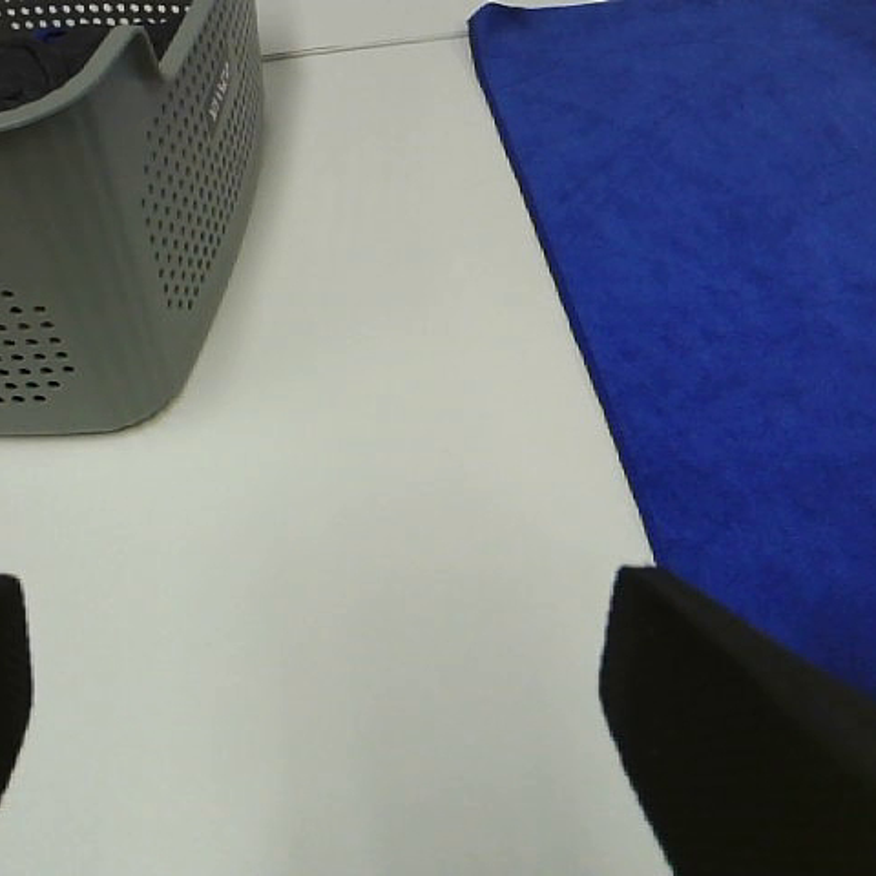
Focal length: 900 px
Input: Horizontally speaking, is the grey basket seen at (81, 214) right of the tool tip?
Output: no
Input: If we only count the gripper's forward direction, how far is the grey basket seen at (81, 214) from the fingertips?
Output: It's 267 mm.
